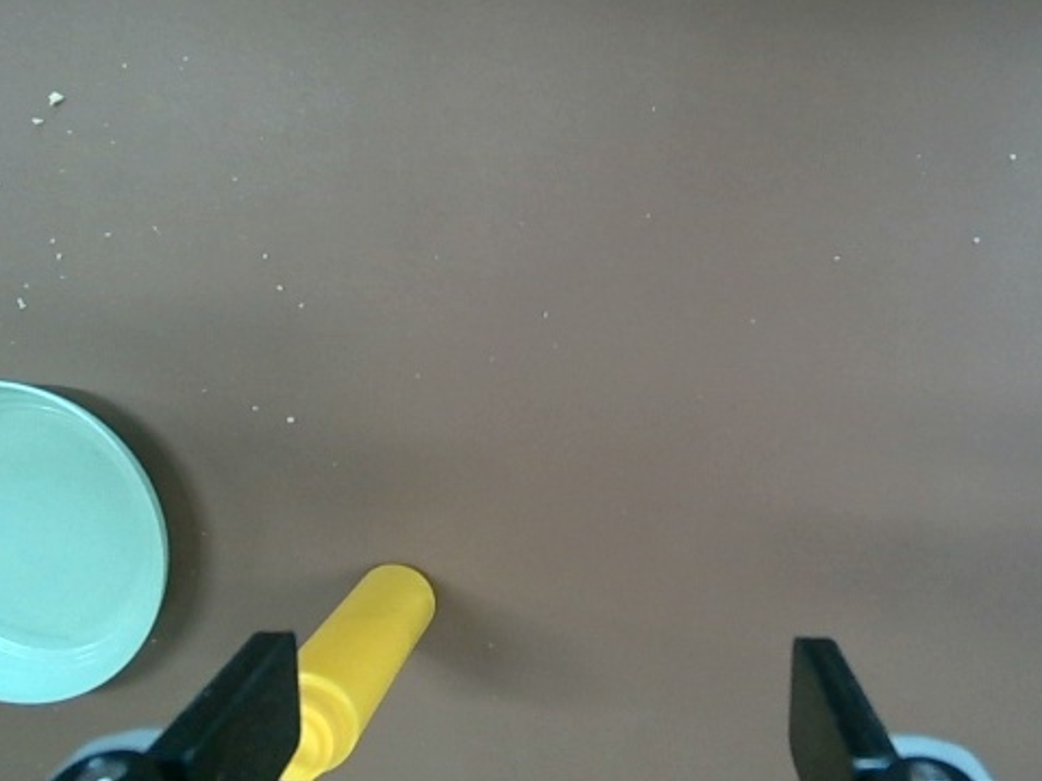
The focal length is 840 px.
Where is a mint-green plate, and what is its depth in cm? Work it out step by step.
Location: (33, 514)
Edges: (36, 390), (36, 701)
Size in the image = 701 − 390 = 311 px
Physical size ≈ 19.1 cm
Distance from the camera = focal length × physical size / size in the image = 840 × 19.1 / 311 = 51.6 cm
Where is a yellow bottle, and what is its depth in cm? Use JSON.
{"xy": [357, 649], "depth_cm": 40.7}
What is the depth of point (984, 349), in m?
0.45
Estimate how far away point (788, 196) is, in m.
0.45
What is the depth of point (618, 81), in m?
0.45
